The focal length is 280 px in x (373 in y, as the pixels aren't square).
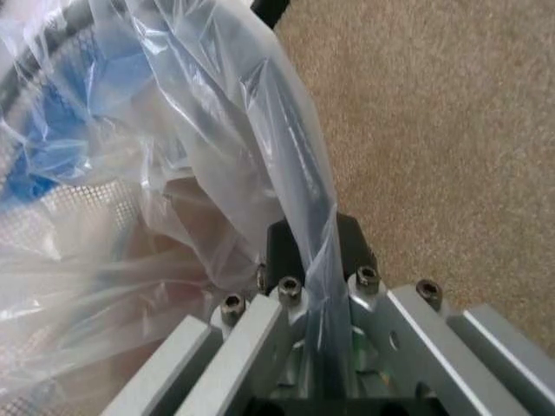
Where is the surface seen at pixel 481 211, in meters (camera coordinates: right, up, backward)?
(0.208, -0.002, -0.280)

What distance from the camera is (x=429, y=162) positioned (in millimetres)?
312

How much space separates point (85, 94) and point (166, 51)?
2.42 inches

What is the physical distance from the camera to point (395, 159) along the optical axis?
0.33 metres

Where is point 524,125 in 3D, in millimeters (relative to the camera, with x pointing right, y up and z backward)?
(244, 62, -272)

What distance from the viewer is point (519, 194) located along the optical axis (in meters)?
0.27

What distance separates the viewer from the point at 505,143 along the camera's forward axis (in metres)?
0.28

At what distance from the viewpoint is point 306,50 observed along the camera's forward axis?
41.6 cm

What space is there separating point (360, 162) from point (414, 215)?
80 millimetres

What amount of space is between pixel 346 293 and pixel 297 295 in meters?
0.02

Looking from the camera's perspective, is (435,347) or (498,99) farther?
(498,99)

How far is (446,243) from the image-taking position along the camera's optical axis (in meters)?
0.29

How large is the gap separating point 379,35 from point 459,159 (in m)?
0.16

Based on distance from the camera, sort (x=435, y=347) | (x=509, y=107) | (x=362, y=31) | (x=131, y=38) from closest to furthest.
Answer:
(x=435, y=347) → (x=131, y=38) → (x=509, y=107) → (x=362, y=31)

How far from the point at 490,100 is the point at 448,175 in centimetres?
6.9

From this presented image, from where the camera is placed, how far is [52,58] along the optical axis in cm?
14.2

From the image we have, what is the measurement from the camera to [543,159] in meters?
0.26

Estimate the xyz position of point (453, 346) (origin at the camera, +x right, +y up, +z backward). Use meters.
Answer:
(0.042, -0.024, -0.065)

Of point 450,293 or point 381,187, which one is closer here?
point 450,293

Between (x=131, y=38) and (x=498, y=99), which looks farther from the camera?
(x=498, y=99)

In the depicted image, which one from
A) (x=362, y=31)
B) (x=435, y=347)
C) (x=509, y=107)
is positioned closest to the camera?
(x=435, y=347)

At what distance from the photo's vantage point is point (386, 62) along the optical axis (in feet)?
1.16

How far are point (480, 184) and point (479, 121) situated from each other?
0.165 feet
